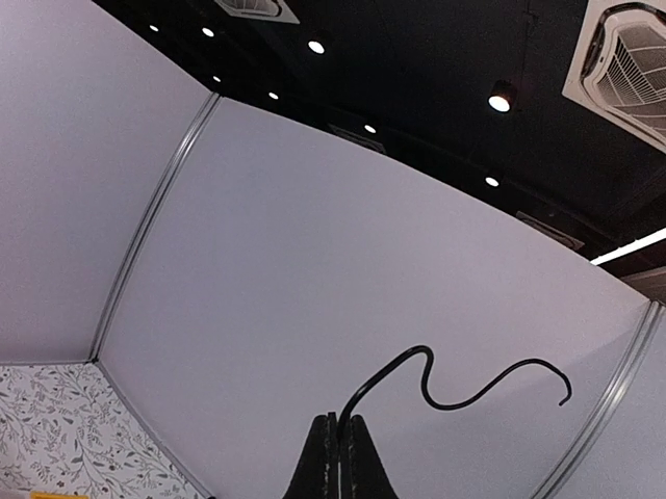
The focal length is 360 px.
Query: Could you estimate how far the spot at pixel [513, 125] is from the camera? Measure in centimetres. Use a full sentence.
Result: In camera coordinates, the spot at pixel [513, 125] has a depth of 242.7 cm.
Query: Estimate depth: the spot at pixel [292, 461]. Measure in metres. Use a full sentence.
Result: Relative to the camera, the spot at pixel [292, 461] sits at a depth of 0.684 m.
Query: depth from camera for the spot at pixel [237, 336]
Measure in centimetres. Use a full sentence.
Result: The distance from the camera to the spot at pixel [237, 336] is 78.9 cm.
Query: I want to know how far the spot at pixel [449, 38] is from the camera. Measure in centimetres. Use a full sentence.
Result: The estimated depth of the spot at pixel [449, 38] from the camera is 206.6 cm.
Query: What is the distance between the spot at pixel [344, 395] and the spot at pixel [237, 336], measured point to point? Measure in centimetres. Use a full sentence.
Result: The estimated distance from the spot at pixel [237, 336] to the spot at pixel [344, 395] is 28.7 cm.
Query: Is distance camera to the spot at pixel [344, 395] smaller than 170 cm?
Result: Yes
